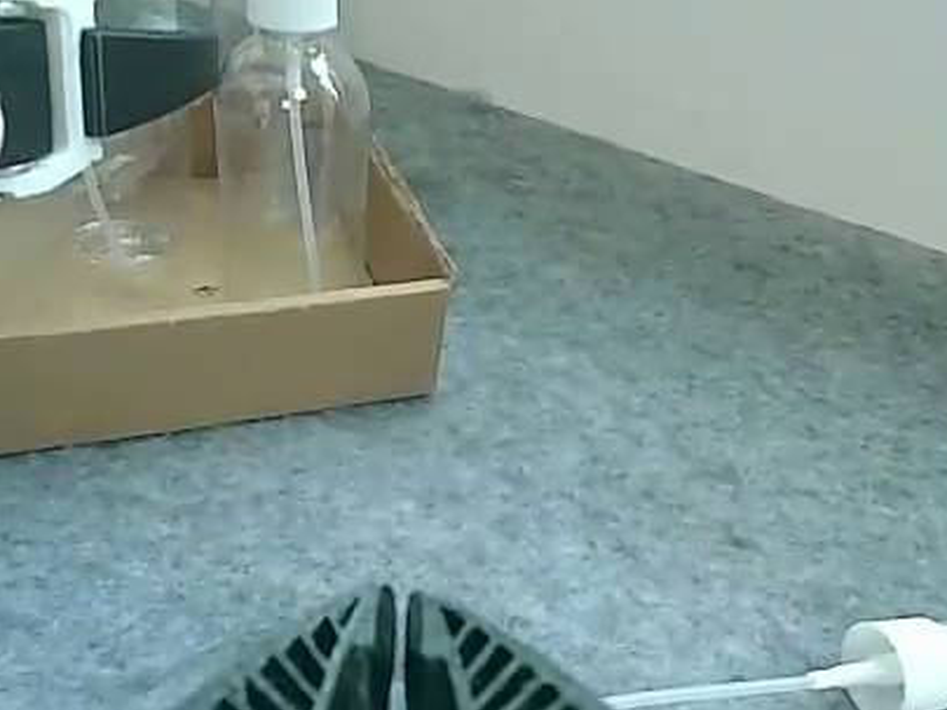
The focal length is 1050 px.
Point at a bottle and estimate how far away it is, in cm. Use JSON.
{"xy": [294, 94], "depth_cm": 27.3}
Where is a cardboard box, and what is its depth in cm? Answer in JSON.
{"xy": [90, 352], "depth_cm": 26.7}
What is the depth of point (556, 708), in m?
0.105
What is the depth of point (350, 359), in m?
0.300
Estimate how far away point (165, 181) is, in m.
0.387
